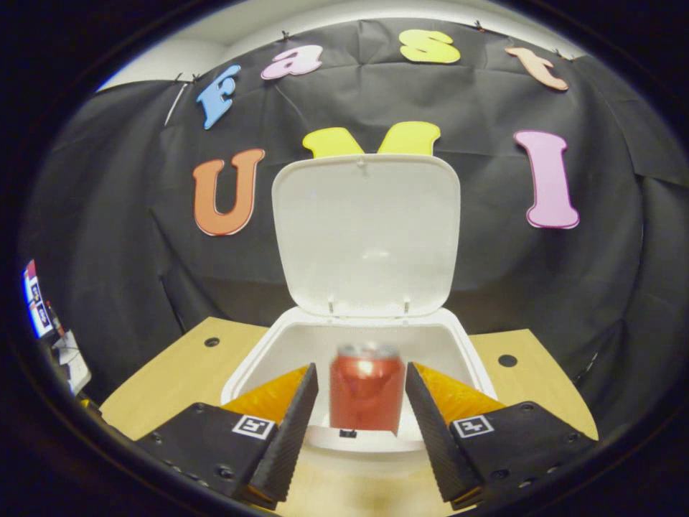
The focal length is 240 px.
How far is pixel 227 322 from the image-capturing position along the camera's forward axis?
77.0 centimetres

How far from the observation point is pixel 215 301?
2.518ft

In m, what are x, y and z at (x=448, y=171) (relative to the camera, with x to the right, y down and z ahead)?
(0.099, -0.098, 0.193)

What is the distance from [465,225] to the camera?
19.28 inches

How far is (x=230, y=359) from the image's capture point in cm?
54.7

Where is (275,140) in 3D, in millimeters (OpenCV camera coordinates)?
(-211, -394, 574)

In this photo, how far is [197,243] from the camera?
70.3 centimetres

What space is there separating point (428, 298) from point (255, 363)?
0.198 metres

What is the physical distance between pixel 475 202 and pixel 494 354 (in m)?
0.452

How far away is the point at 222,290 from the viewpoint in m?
0.734

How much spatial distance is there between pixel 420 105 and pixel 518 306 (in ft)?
2.230

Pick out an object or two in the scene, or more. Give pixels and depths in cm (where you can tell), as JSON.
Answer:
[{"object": "bin", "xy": [262, 360], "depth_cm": 18.3}, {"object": "raised lid", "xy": [365, 230], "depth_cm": 23.3}, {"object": "red pop can", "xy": [365, 391]}]

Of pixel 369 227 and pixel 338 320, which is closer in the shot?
pixel 369 227

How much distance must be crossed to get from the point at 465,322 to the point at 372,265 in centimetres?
47.5

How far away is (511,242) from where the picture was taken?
0.453m

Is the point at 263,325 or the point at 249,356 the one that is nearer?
the point at 249,356

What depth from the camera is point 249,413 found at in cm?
7.5

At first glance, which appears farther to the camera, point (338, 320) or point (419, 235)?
point (338, 320)
